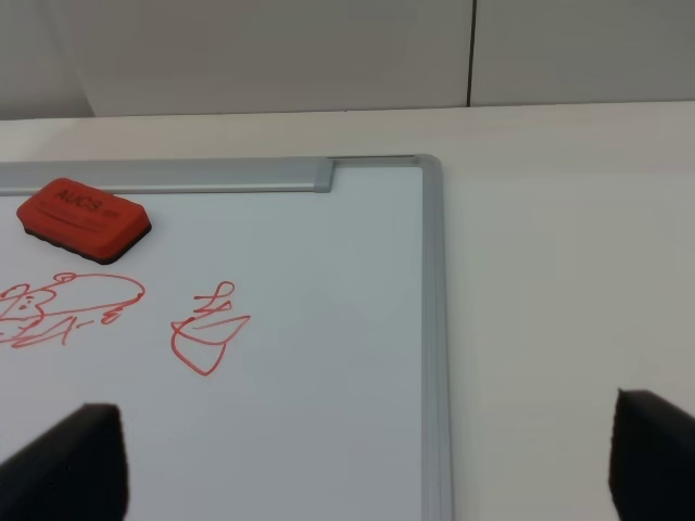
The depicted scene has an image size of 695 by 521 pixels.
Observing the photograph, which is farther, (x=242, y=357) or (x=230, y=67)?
(x=230, y=67)

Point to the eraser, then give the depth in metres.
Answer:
[84,219], 0.543 metres

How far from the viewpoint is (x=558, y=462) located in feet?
1.277

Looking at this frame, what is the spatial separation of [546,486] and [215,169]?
38.9 centimetres

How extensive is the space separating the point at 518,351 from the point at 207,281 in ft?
0.776

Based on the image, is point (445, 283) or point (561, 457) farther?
point (445, 283)

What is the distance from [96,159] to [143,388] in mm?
299

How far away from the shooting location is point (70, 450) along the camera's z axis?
0.099m

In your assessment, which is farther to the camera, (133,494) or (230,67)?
(230,67)

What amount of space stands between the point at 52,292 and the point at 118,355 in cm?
9.3

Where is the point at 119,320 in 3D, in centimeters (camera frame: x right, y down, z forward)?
(-17.0, 4.3, 49.0)

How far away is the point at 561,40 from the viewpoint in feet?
2.026

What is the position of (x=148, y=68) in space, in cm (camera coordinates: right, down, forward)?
(-20.3, -19.4, 66.9)

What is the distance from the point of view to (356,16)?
61.4 centimetres

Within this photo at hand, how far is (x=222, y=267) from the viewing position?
0.520 metres

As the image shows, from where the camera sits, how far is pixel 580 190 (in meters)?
0.557

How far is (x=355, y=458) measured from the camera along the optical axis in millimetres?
397

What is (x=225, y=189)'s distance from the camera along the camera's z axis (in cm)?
58.7
